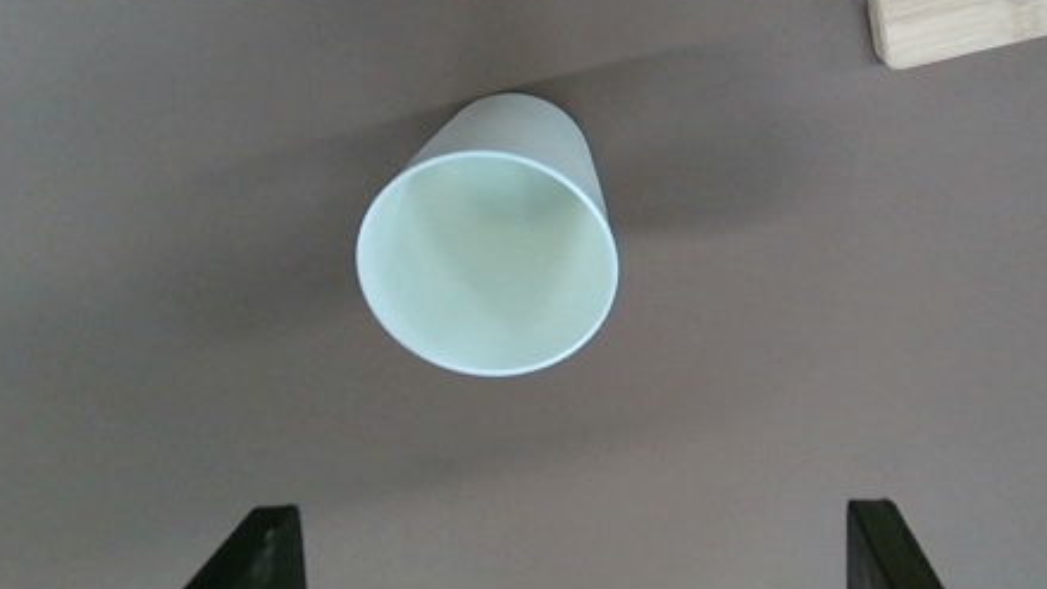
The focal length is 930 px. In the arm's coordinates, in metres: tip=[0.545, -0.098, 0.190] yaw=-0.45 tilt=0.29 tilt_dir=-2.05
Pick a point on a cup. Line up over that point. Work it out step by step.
Cup: pixel (482, 249)
Where the gripper would land: (595, 220)
Offset right in the image ≈ -0.043 m
Offset up in the image ≈ -0.034 m
Image right, in the arm's axes = (cos(yaw), sin(yaw)) = (cos(-0.45), sin(-0.45)) = (0.900, -0.435)
Image up, in the arm's axes = (-sin(yaw), cos(yaw)) = (0.435, 0.900)
Move = offset right × image right + offset up × image up = -0.043 × (0.900, -0.435) + (-0.034) × (0.435, 0.900) = (-0.053, -0.012) m
Goal = tip + move = (0.545, -0.098) + (-0.053, -0.012) = (0.492, -0.110) m
Length of the move = √((-0.053)² + (-0.012)²) = 0.054 m
Lined up to begin with (within 0.02 m)? 0.054 ≥ 0.02, so no
